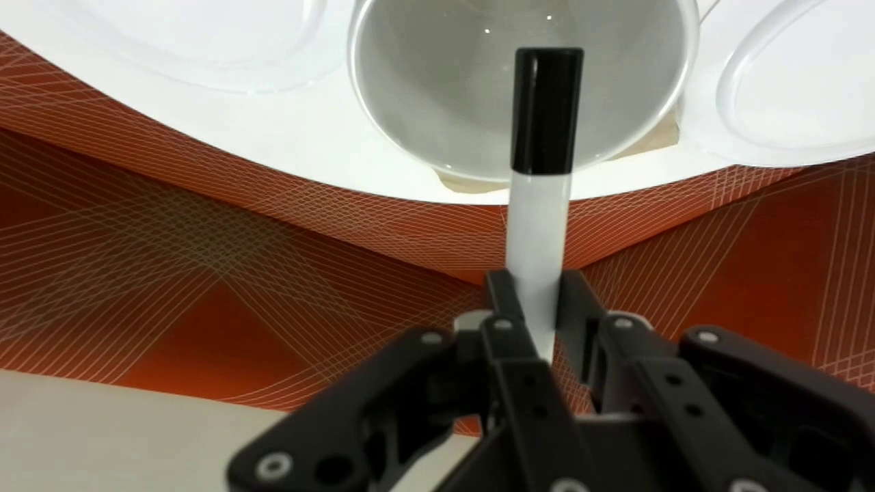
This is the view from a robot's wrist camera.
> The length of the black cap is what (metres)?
Probably 0.033 meters.
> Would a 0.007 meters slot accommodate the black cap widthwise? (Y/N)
N
